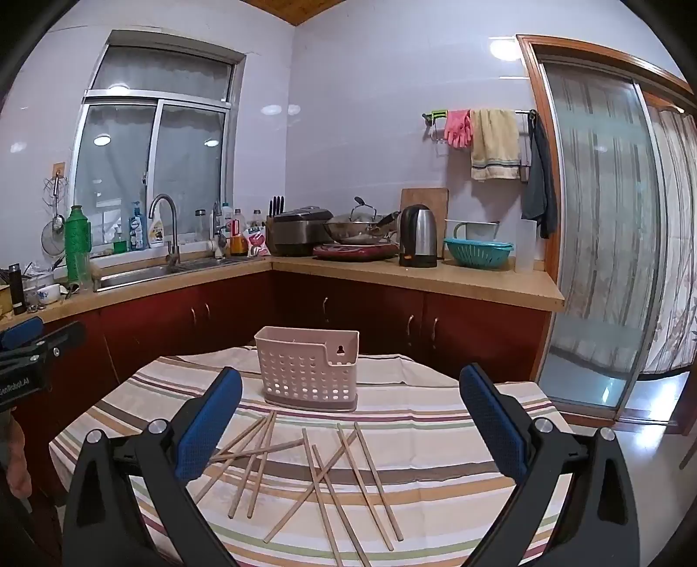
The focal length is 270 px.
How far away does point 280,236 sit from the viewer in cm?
127.1

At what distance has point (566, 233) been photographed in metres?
1.03

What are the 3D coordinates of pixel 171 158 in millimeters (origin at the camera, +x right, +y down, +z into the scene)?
(-1130, -858, 1246)

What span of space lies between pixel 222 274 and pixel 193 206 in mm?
855

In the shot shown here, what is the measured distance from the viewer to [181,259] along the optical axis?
127.4 cm

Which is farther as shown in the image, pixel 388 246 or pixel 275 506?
pixel 388 246

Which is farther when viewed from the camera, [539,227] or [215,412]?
[539,227]

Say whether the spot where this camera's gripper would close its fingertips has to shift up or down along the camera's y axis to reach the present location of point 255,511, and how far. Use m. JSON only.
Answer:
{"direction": "down", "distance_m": 0.245}

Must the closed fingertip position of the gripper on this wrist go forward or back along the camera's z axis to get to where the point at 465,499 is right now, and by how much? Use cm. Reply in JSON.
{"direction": "forward", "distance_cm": 12.7}

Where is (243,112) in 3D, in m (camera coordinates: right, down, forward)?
(-0.724, -1.233, 1.406)

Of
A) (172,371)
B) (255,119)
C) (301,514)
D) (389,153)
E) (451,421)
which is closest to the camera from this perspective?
(301,514)

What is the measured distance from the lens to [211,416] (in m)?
0.08

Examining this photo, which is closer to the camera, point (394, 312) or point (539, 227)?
point (394, 312)

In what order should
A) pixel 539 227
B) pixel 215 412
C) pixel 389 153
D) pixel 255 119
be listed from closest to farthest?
1. pixel 215 412
2. pixel 539 227
3. pixel 389 153
4. pixel 255 119

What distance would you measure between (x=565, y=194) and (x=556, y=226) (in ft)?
0.87

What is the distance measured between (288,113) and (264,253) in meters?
1.22

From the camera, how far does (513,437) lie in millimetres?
61

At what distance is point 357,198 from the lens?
1.13 m

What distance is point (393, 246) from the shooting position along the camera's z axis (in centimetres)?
120.2

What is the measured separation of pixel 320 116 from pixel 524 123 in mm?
1283

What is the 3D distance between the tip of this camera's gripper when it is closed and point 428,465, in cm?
31.9

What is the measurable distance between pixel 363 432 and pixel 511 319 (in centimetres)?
50.0

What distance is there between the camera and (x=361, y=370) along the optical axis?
0.64 metres

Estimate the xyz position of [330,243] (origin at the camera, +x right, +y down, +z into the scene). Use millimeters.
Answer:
(-89, -232, 1218)

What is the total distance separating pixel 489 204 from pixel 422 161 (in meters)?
0.41

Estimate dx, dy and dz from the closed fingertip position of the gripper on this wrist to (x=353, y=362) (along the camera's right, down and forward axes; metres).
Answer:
(0.006, 0.086, 0.342)

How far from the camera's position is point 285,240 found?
1.26 meters
